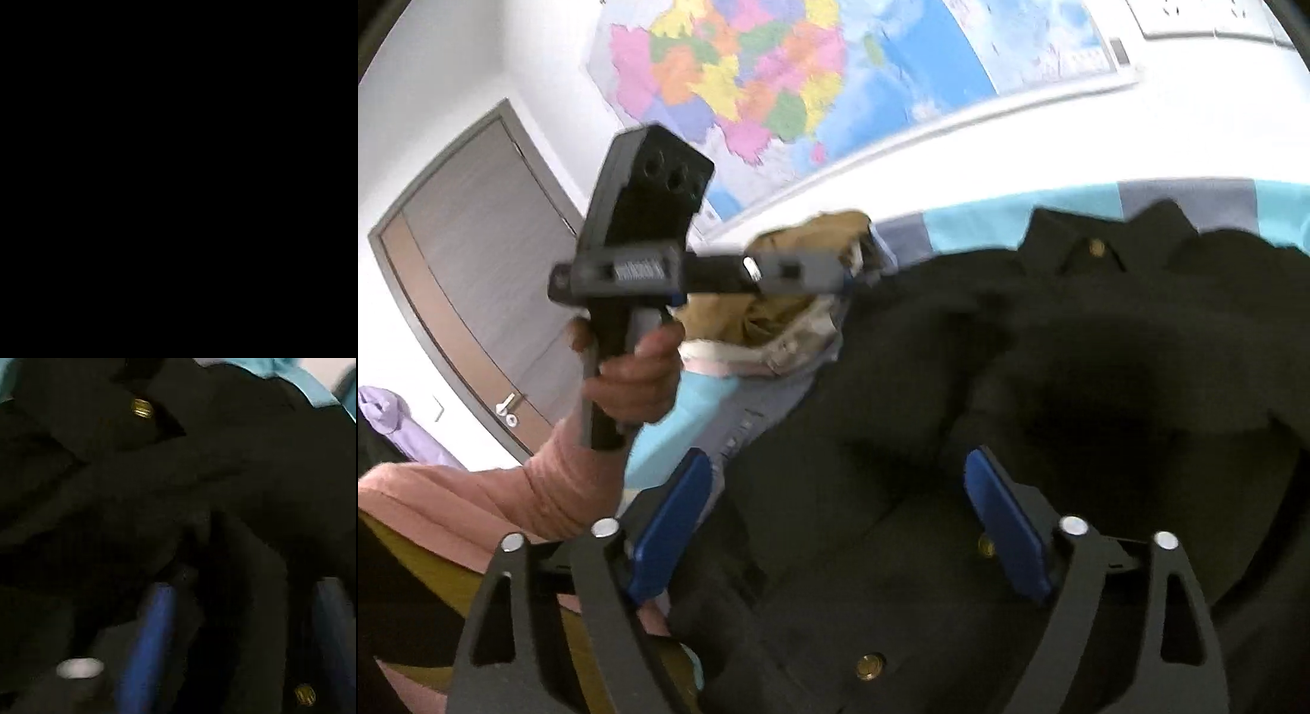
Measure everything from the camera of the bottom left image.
Comparing point 277,406 and point 34,440, the smaller distance from the camera belongs to point 34,440.
Along the camera's viewing axis, point 204,445 is 311 mm out.
Of point 158,427 and point 87,471, the camera is farther from point 158,427.
Relative to the camera, point 70,383 sits at a depth of 288 mm.
The depth of point 96,412 is 292 mm.
A string stretched from point 277,406 to point 96,412 would measure 183 mm.
